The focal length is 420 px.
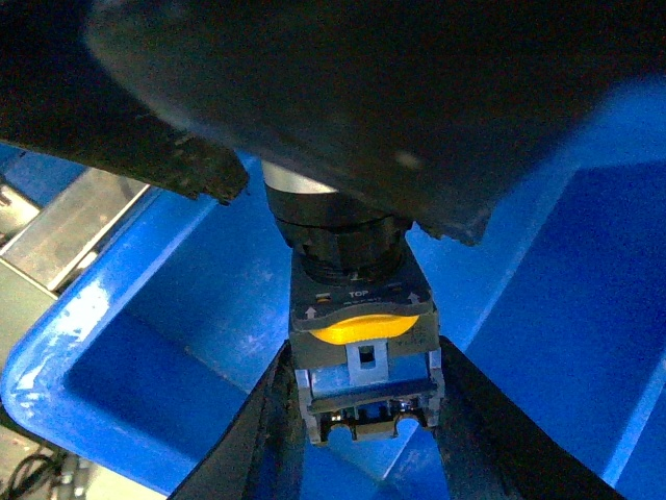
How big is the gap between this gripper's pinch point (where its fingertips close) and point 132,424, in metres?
0.11

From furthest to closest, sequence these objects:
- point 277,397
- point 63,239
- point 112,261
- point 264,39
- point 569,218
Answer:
point 569,218, point 63,239, point 112,261, point 277,397, point 264,39

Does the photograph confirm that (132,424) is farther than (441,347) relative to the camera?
Yes

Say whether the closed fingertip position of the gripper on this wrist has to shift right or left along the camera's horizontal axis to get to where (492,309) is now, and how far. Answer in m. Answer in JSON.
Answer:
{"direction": "right", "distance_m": 0.163}

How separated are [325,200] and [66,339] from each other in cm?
11.3

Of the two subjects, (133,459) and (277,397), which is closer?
(277,397)

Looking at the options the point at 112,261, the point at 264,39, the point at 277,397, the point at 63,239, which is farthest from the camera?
the point at 63,239

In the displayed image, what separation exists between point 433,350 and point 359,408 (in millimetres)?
21

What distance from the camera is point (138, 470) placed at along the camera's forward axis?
0.15 meters

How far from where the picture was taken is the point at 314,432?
88 mm

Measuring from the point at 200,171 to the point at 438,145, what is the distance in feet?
0.23

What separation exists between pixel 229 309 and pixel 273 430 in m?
0.27

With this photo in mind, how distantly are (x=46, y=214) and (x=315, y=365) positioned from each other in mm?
256

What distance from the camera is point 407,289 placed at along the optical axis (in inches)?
3.11

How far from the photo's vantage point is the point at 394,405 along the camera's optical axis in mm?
88

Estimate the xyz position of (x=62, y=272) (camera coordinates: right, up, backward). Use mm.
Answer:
(-174, -11, -265)

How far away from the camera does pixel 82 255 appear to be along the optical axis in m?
0.27

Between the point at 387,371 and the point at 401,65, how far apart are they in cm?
5.6

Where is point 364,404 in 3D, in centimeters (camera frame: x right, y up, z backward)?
(0.7, -3.2, -8.8)

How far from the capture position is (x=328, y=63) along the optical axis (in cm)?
4.8

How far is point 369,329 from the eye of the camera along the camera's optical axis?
0.251ft

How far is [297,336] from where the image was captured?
0.08 metres

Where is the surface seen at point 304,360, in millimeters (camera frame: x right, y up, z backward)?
(-6, -21, -82)

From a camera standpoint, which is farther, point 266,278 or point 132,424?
point 266,278

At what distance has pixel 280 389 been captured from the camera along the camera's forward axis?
3.09 inches

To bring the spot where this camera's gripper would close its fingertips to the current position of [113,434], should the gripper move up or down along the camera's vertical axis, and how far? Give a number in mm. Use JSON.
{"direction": "down", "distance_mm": 42}

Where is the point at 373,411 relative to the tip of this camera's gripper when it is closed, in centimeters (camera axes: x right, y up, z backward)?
(0.1, -1.1, 1.1)
